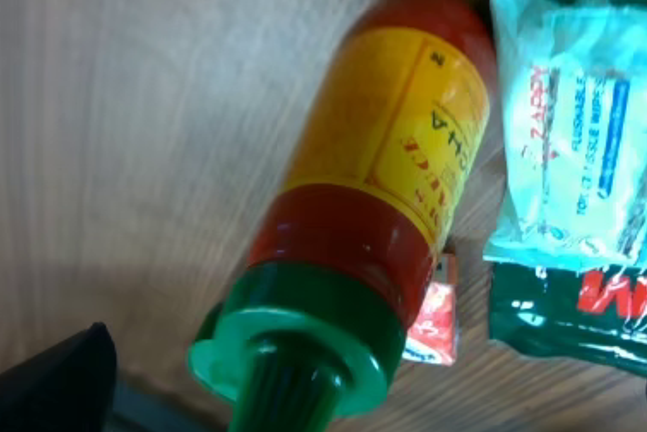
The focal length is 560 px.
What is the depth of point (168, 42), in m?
0.270
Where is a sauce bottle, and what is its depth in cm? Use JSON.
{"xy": [302, 340], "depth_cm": 11.2}
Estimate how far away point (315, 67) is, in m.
0.257
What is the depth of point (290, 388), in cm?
10.8
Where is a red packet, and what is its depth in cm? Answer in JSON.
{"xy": [433, 333], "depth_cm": 31.5}
